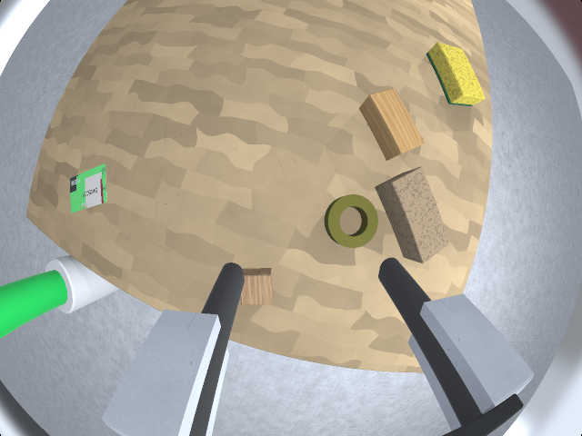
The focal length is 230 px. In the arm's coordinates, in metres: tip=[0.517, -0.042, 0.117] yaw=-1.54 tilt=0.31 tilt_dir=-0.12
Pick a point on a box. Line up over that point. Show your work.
Box: at (413, 214)
Going straight down, the gripper lands at: (294, 245)
Offset right in the image ≈ 0.120 m
Offset up in the image ≈ 0.031 m
Image right, in the arm's axes = (cos(yaw), sin(yaw)) = (cos(-1.54), sin(-1.54)) = (0.031, -1.000)
Image up, in the arm's axes = (-sin(yaw), cos(yaw)) = (1.000, 0.031)
Move = offset right * image right + offset up * image up = 0.120 * (0.031, -1.000) + 0.031 * (1.000, 0.031) = (0.035, -0.119) m
New position = tip + move = (0.517, -0.042) + (0.035, -0.119) = (0.552, -0.161) m
Length of the move = sqrt(0.035^2 + (-0.119)^2) = 0.124 m
Already lined up (within 0.02 m)? 0.124 >= 0.02, so no
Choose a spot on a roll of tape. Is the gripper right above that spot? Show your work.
Roll of tape: at (366, 222)
Going straight down, the gripper lands at: (294, 245)
Offset right in the image ≈ 0.077 m
Offset up in the image ≈ 0.024 m
Image right, in the arm's axes = (cos(yaw), sin(yaw)) = (cos(-1.54), sin(-1.54)) = (0.031, -1.000)
Image up, in the arm's axes = (-sin(yaw), cos(yaw)) = (1.000, 0.031)
Move = offset right * image right + offset up * image up = 0.077 * (0.031, -1.000) + 0.024 * (1.000, 0.031) = (0.026, -0.076) m
New position = tip + move = (0.517, -0.042) + (0.026, -0.076) = (0.543, -0.118) m
Length of the move = sqrt(0.026^2 + (-0.076)^2) = 0.080 m
Lined up (within 0.02 m)? 0.080 >= 0.02, so no
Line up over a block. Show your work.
Block: at (390, 123)
Going straight down, the gripper lands at: (294, 245)
Offset right in the image ≈ 0.104 m
Offset up in the image ≈ 0.131 m
Image right, in the arm's axes = (cos(yaw), sin(yaw)) = (cos(-1.54), sin(-1.54)) = (0.031, -1.000)
Image up, in the arm's axes = (-sin(yaw), cos(yaw)) = (1.000, 0.031)
Move = offset right * image right + offset up * image up = 0.104 * (0.031, -1.000) + 0.131 * (1.000, 0.031) = (0.134, -0.100) m
New position = tip + move = (0.517, -0.042) + (0.134, -0.100) = (0.651, -0.142) m
Length of the move = sqrt(0.134^2 + (-0.100)^2) = 0.167 m
Already lined up (within 0.02 m)? 0.167 >= 0.02, so no
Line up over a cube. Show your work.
Cube: at (256, 286)
Going straight down, the gripper lands at: (294, 245)
Offset right in the image ≈ -0.040 m
Offset up in the image ≈ -0.037 m
Image right, in the arm's axes = (cos(yaw), sin(yaw)) = (cos(-1.54), sin(-1.54)) = (0.031, -1.000)
Image up, in the arm's axes = (-sin(yaw), cos(yaw)) = (1.000, 0.031)
Move = offset right * image right + offset up * image up = -0.040 * (0.031, -1.000) + (-0.037) * (1.000, 0.031) = (-0.038, 0.039) m
New position = tip + move = (0.517, -0.042) + (-0.038, 0.039) = (0.479, -0.003) m
Length of the move = sqrt((-0.038)^2 + 0.039^2) = 0.054 m
Already lined up (within 0.02 m)? 0.054 >= 0.02, so no
